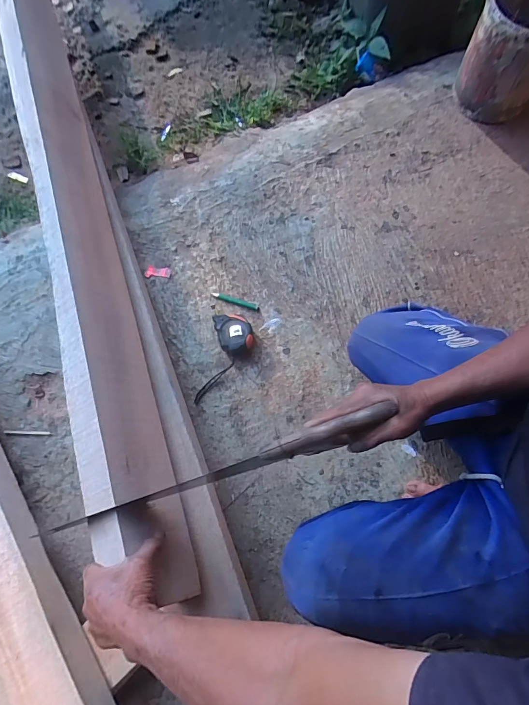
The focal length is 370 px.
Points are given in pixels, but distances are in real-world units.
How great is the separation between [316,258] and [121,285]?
41.0 cm

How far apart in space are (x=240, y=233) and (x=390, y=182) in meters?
0.369

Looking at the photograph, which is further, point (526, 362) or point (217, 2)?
point (217, 2)

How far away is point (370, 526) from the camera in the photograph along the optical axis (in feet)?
1.319

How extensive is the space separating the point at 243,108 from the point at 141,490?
1040mm

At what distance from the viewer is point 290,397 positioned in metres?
0.753

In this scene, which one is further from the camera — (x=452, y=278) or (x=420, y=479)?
(x=452, y=278)

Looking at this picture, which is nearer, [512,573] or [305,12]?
[512,573]

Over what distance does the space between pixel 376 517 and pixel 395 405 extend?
0.133 m

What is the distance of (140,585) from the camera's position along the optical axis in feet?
1.400

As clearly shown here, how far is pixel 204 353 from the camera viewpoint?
80.1 cm

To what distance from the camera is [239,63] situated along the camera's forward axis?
1.194 m

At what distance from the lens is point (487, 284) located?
2.572ft

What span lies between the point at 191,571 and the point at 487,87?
113.5cm

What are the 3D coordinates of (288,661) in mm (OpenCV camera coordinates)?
(19, 239, 267)

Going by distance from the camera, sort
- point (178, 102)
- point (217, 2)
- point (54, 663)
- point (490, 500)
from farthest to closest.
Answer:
point (217, 2) > point (178, 102) > point (54, 663) > point (490, 500)

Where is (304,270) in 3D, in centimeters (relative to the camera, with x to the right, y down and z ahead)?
(9.1, -17.6, 83.6)

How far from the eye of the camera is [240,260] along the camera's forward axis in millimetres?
859

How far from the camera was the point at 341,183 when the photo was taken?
2.936 ft

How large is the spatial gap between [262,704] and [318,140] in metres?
1.027

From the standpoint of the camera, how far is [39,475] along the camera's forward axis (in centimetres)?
76.0

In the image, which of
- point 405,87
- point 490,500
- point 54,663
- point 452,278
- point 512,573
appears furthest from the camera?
point 405,87

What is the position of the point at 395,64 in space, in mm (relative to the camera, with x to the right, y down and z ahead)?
(358, -772, 1056)
